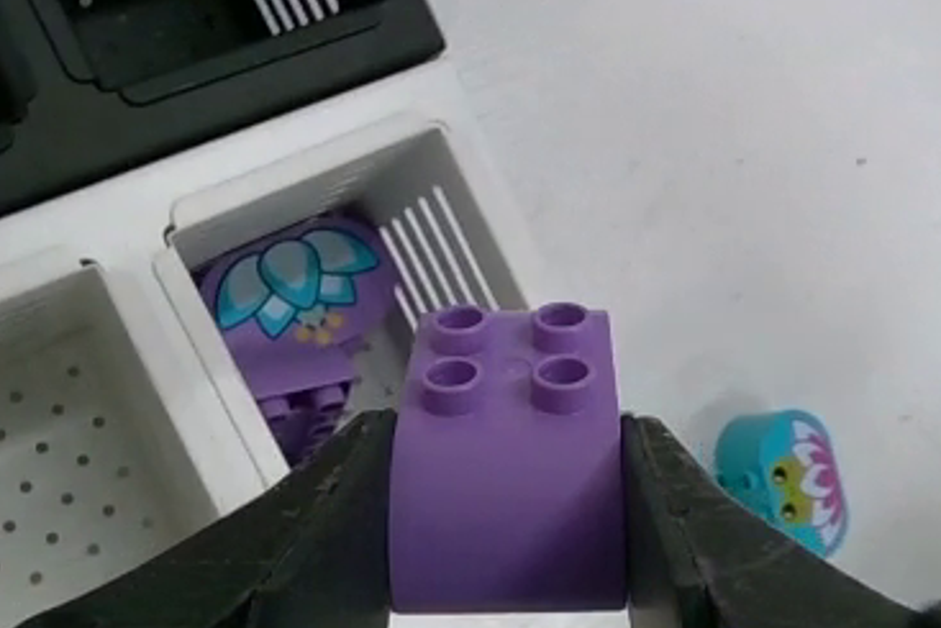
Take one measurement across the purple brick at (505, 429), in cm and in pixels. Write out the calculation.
Actual span: about 4.5 cm
Edges: (503, 310), (509, 610)
Apparent span = sqrt((509 - 503)^2 + (610 - 310)^2) = 300 px
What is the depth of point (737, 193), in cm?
46.1
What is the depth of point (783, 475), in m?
0.413
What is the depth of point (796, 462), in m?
0.413
